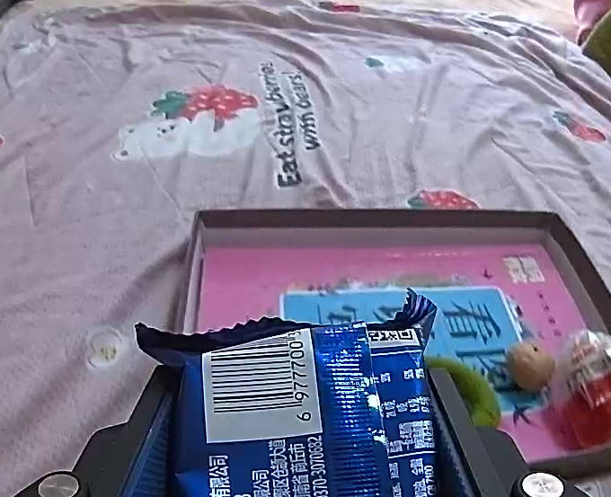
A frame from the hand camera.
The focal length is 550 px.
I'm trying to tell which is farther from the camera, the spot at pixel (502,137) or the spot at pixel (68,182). The spot at pixel (502,137)
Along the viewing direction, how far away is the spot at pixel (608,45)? About 734 mm
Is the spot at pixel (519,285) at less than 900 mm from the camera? Yes
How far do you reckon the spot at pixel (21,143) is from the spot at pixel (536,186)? About 529 mm
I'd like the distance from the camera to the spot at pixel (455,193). About 506 mm
